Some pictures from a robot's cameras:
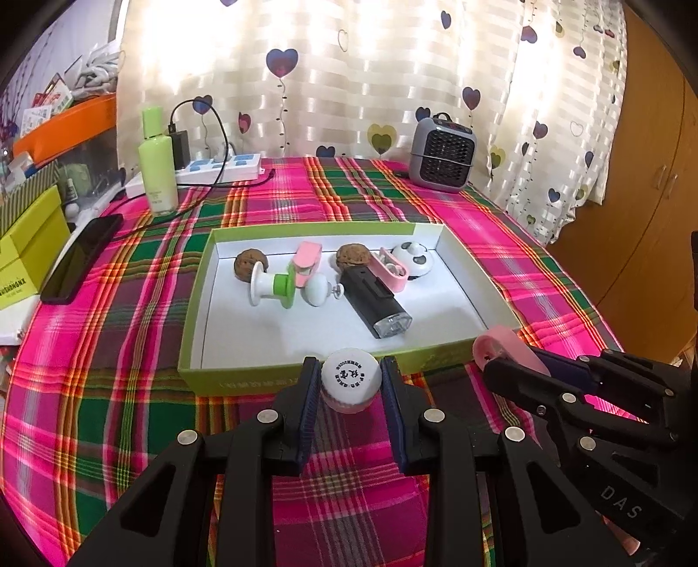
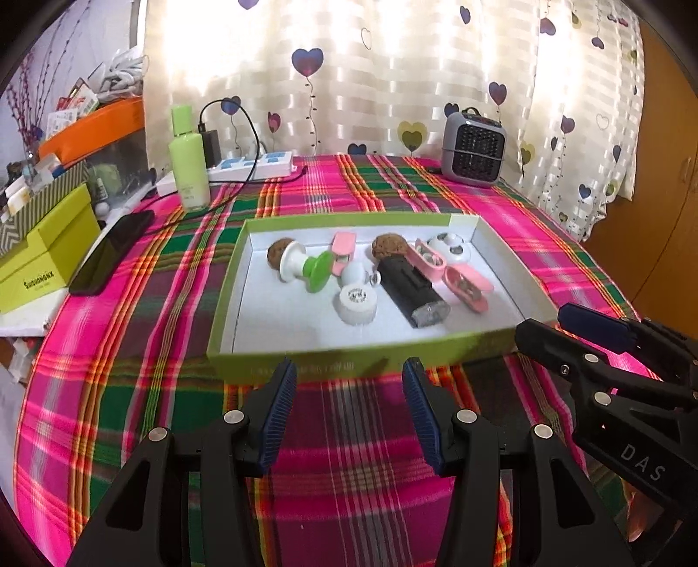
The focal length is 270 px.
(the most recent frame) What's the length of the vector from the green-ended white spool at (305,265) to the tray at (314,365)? Roughly 3.3 inches.
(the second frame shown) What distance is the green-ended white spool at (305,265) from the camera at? Somewhere near 7.8 inches.
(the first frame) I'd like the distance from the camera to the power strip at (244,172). Somewhere near 14.8 inches.
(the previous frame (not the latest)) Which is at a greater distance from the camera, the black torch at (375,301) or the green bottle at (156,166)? The green bottle, it's more distant.
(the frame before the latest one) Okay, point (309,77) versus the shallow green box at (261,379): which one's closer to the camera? The shallow green box at (261,379) is closest.
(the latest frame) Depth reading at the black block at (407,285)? Somewhere near 7.6 inches.
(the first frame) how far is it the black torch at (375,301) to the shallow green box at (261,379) Roughly 3.9 inches in a straight line.
